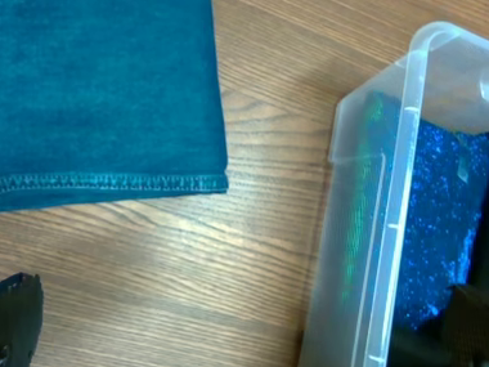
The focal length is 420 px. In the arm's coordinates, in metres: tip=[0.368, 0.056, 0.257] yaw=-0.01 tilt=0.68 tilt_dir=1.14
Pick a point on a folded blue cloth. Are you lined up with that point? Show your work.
Folded blue cloth: at (48, 47)
Going straight down, the gripper lands at: (137, 239)
Offset right in the picture ~ -0.071 m
Offset up in the picture ~ 0.133 m
Picture right, in the arm's axes = (cos(yaw), sin(yaw)) = (cos(-0.01), sin(-0.01)) = (1.000, -0.010)
Picture up, in the arm's axes = (-sin(yaw), cos(yaw)) = (0.010, 1.000)
Move = offset right * picture right + offset up * picture up = -0.071 * (1.000, -0.010) + 0.133 * (0.010, 1.000) = (-0.070, 0.134) m
Target = tip + move = (0.368, 0.056) + (-0.070, 0.134) = (0.298, 0.190) m
Distance to move = sqrt((-0.070)**2 + 0.134**2) = 0.151 m
Lined up (within 0.02 m)? 0.151 >= 0.02, so no
